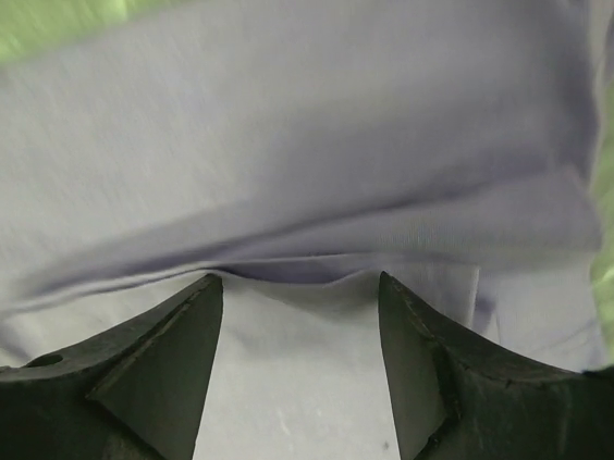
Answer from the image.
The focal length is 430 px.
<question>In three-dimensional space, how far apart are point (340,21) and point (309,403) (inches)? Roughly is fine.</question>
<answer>Around 6 in.</answer>
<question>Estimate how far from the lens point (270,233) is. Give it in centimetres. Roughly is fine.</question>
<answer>The depth is 17 cm.</answer>
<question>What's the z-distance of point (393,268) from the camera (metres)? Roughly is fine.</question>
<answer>0.17 m.</answer>
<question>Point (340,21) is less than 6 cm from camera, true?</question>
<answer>No.</answer>
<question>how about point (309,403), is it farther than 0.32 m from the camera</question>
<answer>No.</answer>
